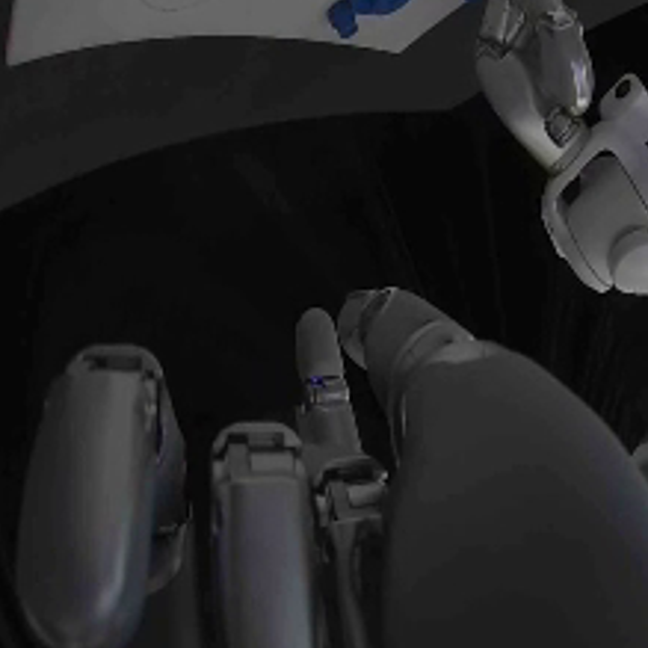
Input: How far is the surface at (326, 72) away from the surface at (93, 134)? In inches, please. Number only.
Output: 8.7
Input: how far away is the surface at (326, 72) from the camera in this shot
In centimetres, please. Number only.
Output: 37.9
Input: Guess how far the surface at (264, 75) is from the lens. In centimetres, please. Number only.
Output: 32.8
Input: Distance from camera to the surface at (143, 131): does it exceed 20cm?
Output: yes
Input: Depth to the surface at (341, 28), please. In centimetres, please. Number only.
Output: 27.5
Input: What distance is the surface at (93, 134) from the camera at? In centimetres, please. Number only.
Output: 26.1
